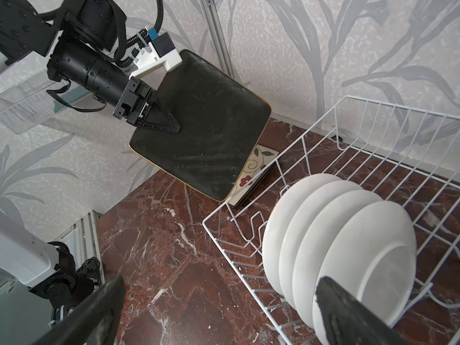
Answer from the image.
To centre the round plate at [304, 187] in the photo, should the round plate at [304, 187] be slid right or left, as seen from the camera?
A: right
B: left
Answer: B
If the camera wanted to lean toward the larger white plate at [329, 222], which way would it lean, right or left?
A: right
B: left
Answer: A
